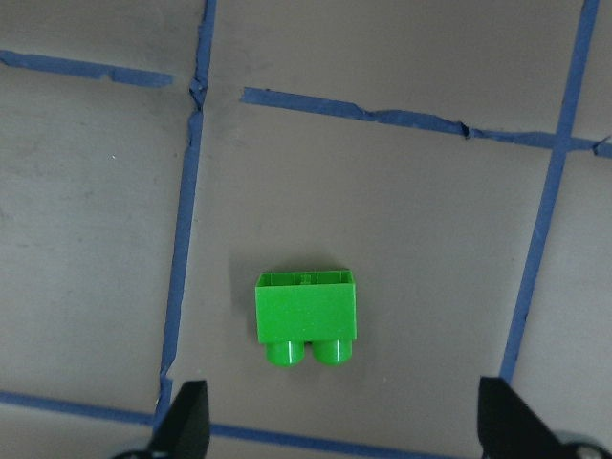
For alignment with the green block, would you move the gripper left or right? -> The answer is left.
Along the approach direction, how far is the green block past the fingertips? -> 12 cm more.
